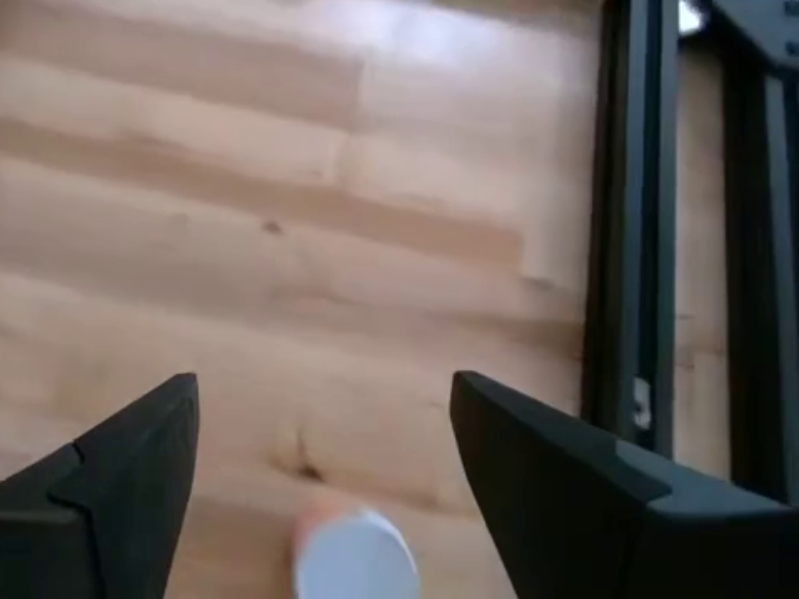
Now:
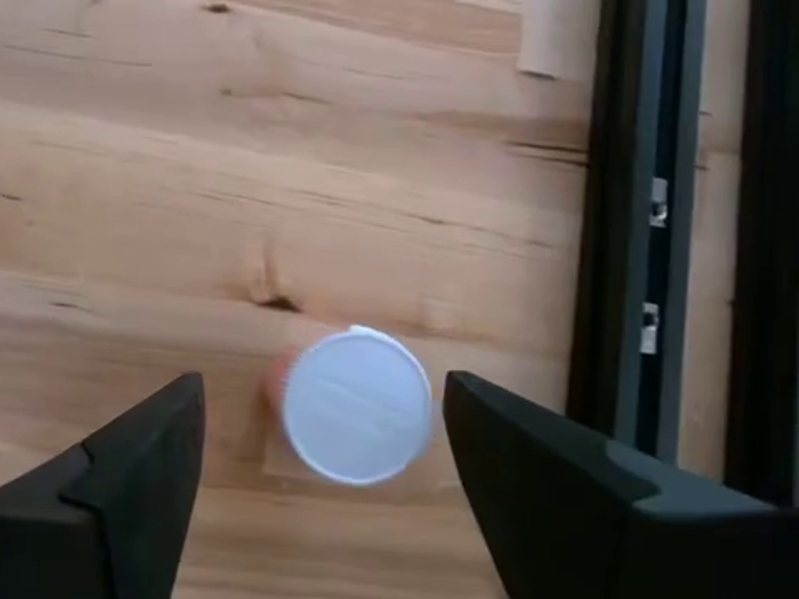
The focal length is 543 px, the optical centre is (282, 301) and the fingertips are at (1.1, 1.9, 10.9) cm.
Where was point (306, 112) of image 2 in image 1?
[338, 311]
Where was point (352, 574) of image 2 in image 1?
out of view
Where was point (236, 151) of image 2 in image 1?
[279, 341]
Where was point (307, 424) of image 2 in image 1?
[320, 576]
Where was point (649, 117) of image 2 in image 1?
[631, 322]
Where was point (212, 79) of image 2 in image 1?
[265, 283]
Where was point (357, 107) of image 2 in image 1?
[381, 307]
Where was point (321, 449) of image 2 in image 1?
out of view
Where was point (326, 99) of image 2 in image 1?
[355, 300]
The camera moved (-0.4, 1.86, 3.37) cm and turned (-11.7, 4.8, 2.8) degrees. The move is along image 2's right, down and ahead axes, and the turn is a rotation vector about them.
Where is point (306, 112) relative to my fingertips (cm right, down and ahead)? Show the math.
Same point in image 1: (338, 311)
Lens distortion: small
With the camera's turn undone = (338, 311) rotated by (11.7, -4.8, -2.8) degrees = (290, 197)
Parallax in y = 197 - 112 = 85 px
Pixels from centre = 197 - 301 = -104 px
Depth = (focal length * move down - pixels from centre * move ahead) / parallax = (543 * 1.86 - (-104) * 3.37) / 85 = (1009.98 - (-350.48)) / 85 = 1360.46 / 85 = 16.0 cm
Right of the camera = (x - centre x) * depth / focal length = (306 - 282) * 16.0 / 543 = 0.7 cm
Down from the camera = (y - centre y) * depth / focal length = (112 - 301) * 16.0 / 543 = -5.6 cm
From the fingertips = (right, down, depth) - fingertips = (0.7, -5.6, 16.0) - (1.1, 1.9, 10.9) = (-0.4, -7.5, 5.1) cm
Would closing now pinch that exact spot? no
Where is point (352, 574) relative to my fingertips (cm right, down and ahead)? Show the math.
Same point in image 1: out of view, so can't triangulate
Depth ~ 15.2 cm
Right of the camera = (x - centre x) * depth / focal length = (352 - 282) * 15.2 / 543 = 2.0 cm
Down from the camera = (y - centre y) * depth / focal length = (574 - 301) * 15.2 / 543 = 7.6 cm
From the fingertips = (right, down, depth) - fingertips = (2.0, 7.6, 15.2) - (1.1, 1.9, 10.9) = (0.9, 5.7, 4.3) cm
Would closing now pinch that exact spot? no
